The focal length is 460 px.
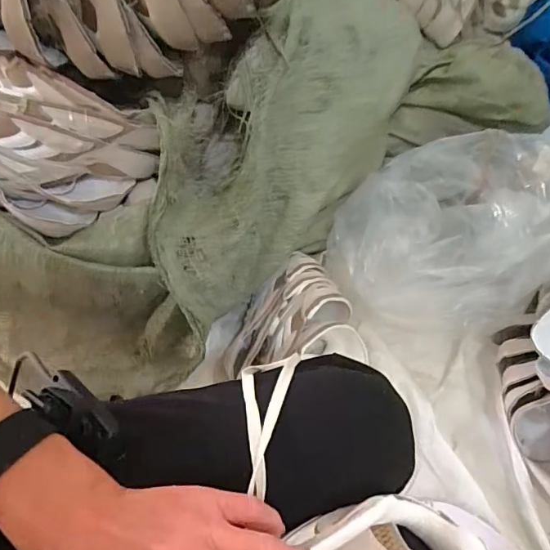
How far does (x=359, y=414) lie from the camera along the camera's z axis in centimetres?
35.2

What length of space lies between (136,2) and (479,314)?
23.70 inches

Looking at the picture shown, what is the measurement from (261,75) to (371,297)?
0.349 meters

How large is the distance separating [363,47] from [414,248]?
11.96 inches

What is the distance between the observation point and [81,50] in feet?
1.668

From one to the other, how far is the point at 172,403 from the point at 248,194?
33.0 cm

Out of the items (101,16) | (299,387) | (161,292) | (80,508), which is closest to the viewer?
(80,508)

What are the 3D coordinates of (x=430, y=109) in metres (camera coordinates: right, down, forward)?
(0.329, -0.350, 0.960)

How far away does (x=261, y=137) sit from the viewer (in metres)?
0.582

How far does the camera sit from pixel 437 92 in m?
0.953

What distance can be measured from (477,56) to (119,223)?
845mm

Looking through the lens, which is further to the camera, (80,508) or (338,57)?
(338,57)

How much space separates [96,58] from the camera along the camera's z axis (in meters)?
0.509

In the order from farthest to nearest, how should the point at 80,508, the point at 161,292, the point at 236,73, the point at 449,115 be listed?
the point at 449,115, the point at 161,292, the point at 236,73, the point at 80,508

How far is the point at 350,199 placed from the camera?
781 millimetres

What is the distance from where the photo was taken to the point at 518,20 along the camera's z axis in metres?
1.088

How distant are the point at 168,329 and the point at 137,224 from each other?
0.537ft

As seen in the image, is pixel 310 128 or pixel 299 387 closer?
pixel 299 387

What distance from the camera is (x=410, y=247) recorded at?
28.75 inches

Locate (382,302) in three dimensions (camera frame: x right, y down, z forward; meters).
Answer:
(0.165, 0.043, 0.697)

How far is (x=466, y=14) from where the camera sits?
1.058 m

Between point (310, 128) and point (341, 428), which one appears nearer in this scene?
point (341, 428)

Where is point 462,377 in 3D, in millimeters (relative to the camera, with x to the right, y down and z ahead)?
(308, 167, 738)
